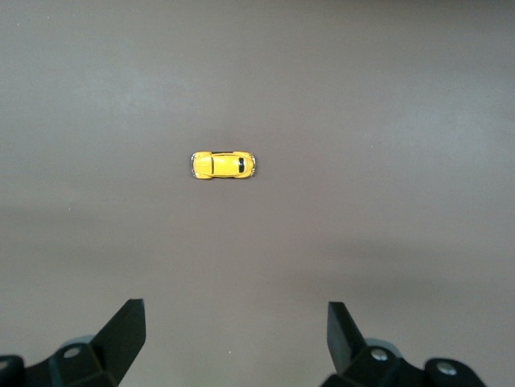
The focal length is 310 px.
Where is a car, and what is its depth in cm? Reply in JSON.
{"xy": [208, 164], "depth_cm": 53.6}
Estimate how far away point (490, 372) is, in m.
0.603
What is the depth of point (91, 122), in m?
0.557
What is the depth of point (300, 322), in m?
0.599
